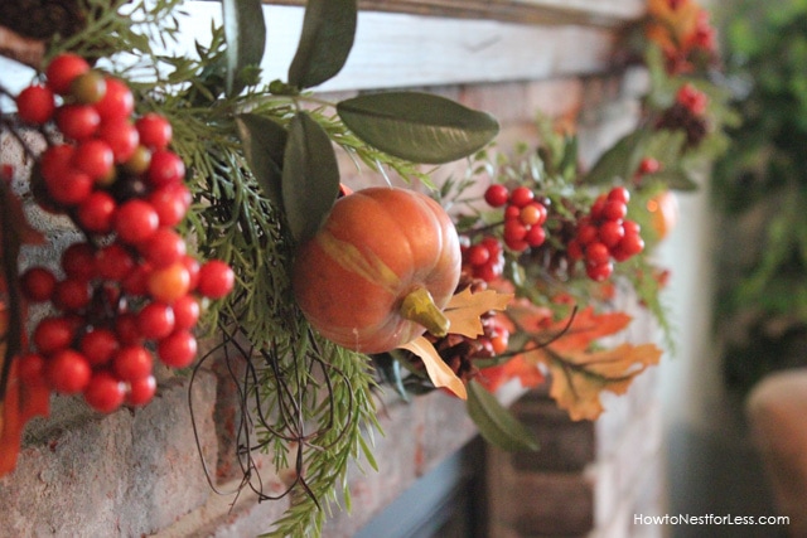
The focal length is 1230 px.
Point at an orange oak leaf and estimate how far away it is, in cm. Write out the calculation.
Location: (594, 376)
Edge pixels: (550, 388), (661, 353)
Span in pixels = sqrt((661 - 550)**2 + (388 - 353)**2) = 116 px
Real span ~ 6.8 cm
Depth = focal length * real span / span in pixels = 1230 * 6.8 / 116 = 72.1 cm
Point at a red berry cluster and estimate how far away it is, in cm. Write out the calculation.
Location: (117, 246)
Edge pixels: (80, 57), (127, 402)
Span in pixels = sqrt((127 - 80)**2 + (402 - 57)**2) = 348 px
Real span ~ 11.8 cm
Depth = focal length * real span / span in pixels = 1230 * 11.8 / 348 = 41.7 cm
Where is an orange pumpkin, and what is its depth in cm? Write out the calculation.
Location: (378, 270)
Edge pixels: (317, 329), (443, 209)
Span in pixels = sqrt((443 - 317)**2 + (329 - 209)**2) = 174 px
Real span ~ 7.3 cm
Depth = focal length * real span / span in pixels = 1230 * 7.3 / 174 = 51.6 cm
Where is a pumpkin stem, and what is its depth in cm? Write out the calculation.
Location: (425, 311)
Edge pixels: (406, 295), (447, 333)
Span in pixels = sqrt((447 - 406)**2 + (333 - 295)**2) = 56 px
Real span ~ 2.3 cm
Depth = focal length * real span / span in pixels = 1230 * 2.3 / 56 = 50.5 cm
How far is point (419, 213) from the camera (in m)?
0.527
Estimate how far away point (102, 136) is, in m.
0.411
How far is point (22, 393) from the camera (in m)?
0.428
